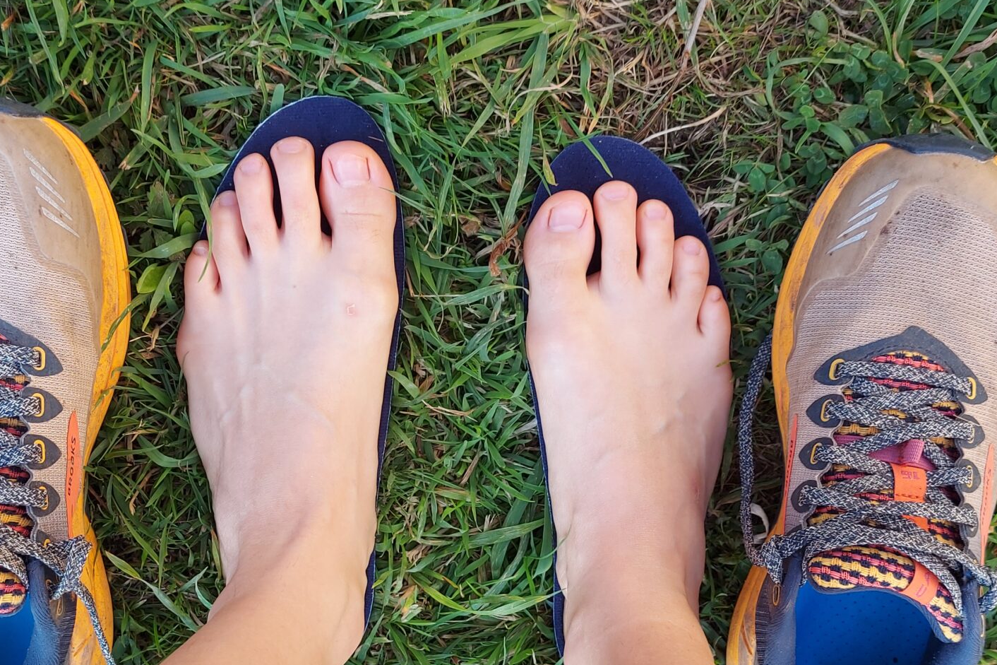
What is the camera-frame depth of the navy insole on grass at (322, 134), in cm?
55.1
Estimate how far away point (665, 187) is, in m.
0.563
